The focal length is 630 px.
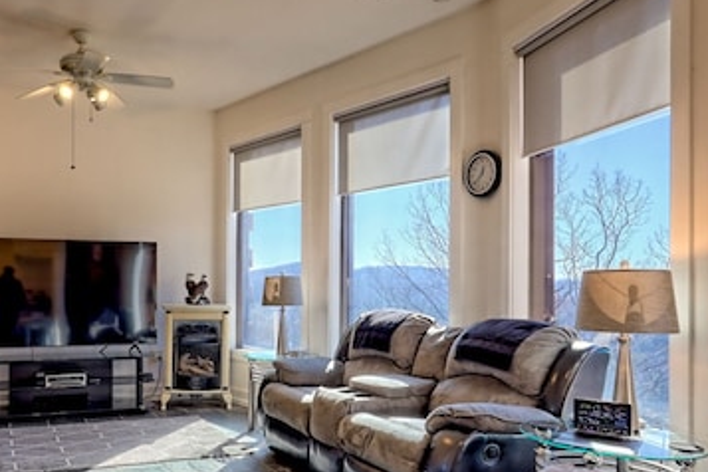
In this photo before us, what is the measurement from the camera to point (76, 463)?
12.4 ft

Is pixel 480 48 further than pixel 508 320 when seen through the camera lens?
Yes

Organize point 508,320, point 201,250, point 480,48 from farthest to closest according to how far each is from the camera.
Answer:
point 201,250
point 480,48
point 508,320

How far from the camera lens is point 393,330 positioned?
407 centimetres

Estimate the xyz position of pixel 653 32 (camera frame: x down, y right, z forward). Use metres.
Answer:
(-0.88, 1.30, 3.13)

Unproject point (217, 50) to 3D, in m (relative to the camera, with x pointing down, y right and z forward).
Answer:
(-1.40, -1.06, 4.88)

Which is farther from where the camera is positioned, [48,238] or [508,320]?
[48,238]

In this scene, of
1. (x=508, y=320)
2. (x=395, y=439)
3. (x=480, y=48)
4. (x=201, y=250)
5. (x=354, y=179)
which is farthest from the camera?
(x=201, y=250)

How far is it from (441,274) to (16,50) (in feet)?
11.7

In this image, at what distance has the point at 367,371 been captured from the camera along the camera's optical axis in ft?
13.1

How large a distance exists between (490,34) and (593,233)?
58.4 inches

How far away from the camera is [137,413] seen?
17.6 feet

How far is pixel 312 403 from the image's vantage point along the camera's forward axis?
3.65 metres

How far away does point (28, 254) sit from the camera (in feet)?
16.9

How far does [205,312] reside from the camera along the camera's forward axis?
18.8 feet

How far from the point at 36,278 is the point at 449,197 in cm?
351

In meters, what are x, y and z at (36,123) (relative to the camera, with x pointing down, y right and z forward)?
(-1.04, -2.95, 5.63)

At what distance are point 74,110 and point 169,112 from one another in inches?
37.8

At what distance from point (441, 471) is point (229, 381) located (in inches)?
150

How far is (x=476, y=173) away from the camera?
422 centimetres

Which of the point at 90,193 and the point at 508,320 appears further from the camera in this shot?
the point at 90,193

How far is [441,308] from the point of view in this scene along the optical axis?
4.59 m

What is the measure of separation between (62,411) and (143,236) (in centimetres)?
186
